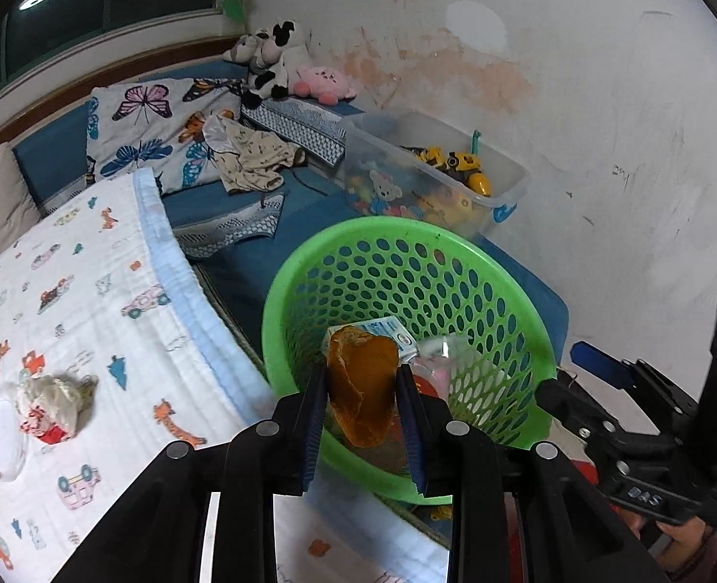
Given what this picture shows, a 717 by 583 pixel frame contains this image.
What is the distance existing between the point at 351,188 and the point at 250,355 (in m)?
0.661

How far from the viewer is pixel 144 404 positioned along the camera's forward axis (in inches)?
6.40

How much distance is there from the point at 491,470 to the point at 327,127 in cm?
93.0

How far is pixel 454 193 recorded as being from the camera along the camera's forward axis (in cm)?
57.2

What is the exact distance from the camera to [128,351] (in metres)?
0.183

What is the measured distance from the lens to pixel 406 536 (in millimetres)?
139

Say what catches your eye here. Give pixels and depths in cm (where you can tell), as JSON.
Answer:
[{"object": "bed", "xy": [92, 336]}, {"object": "crumpled wrapper", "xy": [51, 405]}, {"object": "amber-orange scrap", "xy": [363, 388], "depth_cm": 10.8}]

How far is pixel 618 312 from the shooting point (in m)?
0.628

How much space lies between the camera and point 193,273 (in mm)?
240

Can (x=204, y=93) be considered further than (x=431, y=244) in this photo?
Yes

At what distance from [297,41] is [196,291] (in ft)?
3.535

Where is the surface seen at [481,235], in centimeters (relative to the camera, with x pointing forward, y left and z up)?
(69.9, -30.5, 14.1)

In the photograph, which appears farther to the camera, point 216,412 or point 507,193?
point 507,193

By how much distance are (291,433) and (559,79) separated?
839 millimetres

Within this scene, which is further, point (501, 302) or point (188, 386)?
point (501, 302)

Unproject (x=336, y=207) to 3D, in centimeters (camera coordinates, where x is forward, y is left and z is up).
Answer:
(81.7, 6.0, 23.3)

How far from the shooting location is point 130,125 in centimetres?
63.9

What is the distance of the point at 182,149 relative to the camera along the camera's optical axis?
76.2 cm
